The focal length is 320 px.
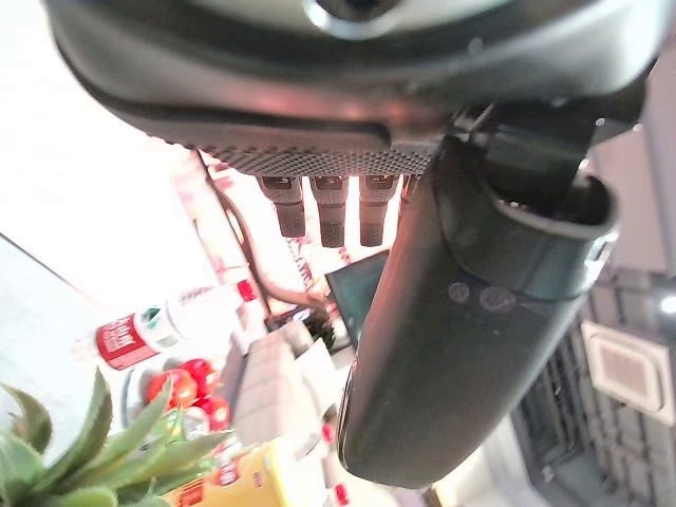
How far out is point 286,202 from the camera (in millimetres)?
136

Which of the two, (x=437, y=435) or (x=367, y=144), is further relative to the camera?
(x=437, y=435)

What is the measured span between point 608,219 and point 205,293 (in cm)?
45.0

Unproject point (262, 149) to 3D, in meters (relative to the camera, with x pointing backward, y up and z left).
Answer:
(-0.069, 0.026, 0.019)

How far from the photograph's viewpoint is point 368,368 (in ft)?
0.285

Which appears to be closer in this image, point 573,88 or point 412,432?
point 573,88

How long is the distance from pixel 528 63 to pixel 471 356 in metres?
0.053

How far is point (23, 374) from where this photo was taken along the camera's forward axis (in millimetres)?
305

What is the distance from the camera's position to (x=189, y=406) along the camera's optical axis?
49.8 cm

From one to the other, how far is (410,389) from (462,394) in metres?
0.012

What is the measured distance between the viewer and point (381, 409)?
3.47 inches

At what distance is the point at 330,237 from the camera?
0.565 feet

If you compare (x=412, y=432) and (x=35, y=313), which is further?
(x=35, y=313)

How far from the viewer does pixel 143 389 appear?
465mm

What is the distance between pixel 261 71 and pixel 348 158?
0.105ft

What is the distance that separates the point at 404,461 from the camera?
0.098 meters

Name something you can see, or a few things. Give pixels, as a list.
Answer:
- red-labelled bottle (149,329)
- yellow carton (255,476)

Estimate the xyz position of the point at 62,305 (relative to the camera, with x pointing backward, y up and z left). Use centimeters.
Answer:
(-38.9, -4.4, 35.1)
